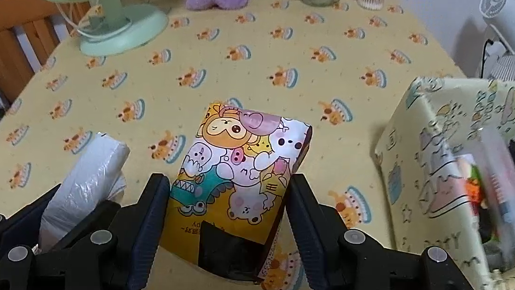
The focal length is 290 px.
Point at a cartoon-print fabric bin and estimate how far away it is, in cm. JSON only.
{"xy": [416, 194], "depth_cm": 15.3}
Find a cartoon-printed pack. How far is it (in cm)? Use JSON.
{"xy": [223, 217], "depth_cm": 10.6}
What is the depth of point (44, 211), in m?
0.11
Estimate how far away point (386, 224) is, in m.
0.20
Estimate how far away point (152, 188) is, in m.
0.10
